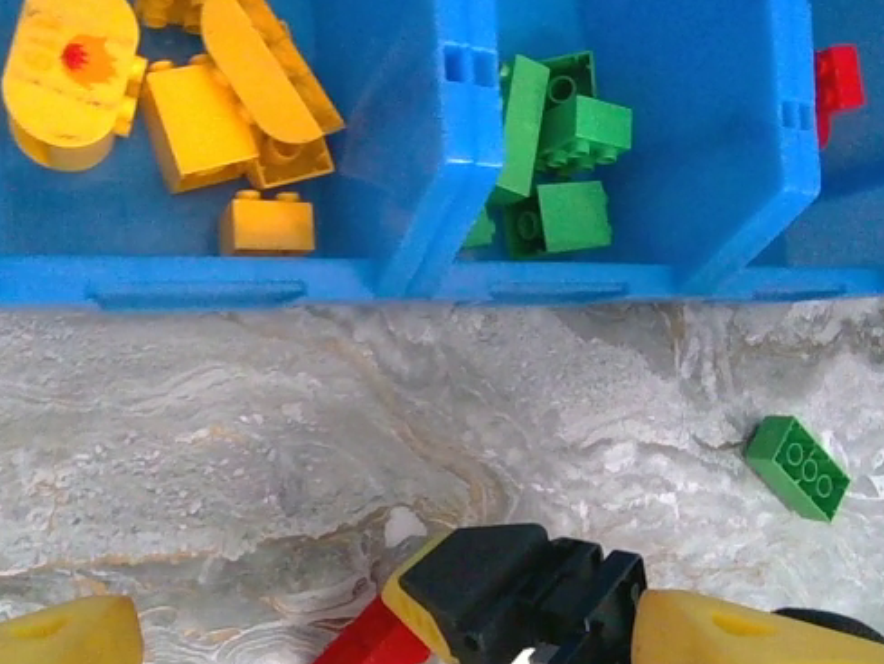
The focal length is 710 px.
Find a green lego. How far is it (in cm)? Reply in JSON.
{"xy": [796, 469], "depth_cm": 41.5}
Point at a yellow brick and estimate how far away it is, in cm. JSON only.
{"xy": [259, 228], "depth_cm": 27.3}
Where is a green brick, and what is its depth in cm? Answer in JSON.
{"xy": [584, 129], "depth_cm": 31.6}
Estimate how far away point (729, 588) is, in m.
0.41
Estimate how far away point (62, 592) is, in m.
0.27
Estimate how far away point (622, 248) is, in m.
0.36
